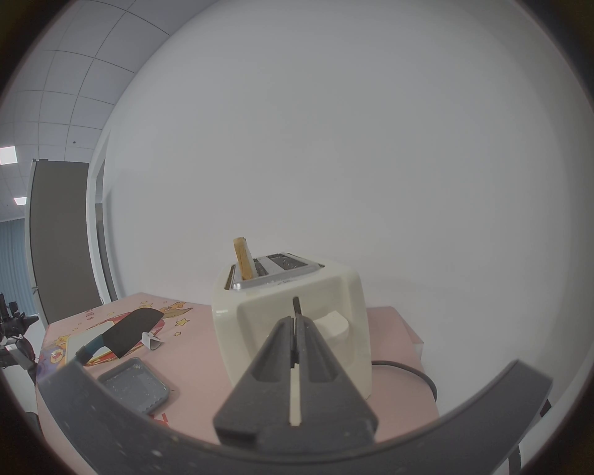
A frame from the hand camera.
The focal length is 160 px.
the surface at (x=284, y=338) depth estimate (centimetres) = 7.1
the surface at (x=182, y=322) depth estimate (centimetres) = 35.5
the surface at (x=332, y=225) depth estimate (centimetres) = 31.8
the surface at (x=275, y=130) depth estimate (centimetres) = 34.0
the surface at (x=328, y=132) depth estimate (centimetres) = 30.2
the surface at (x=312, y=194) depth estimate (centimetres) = 32.7
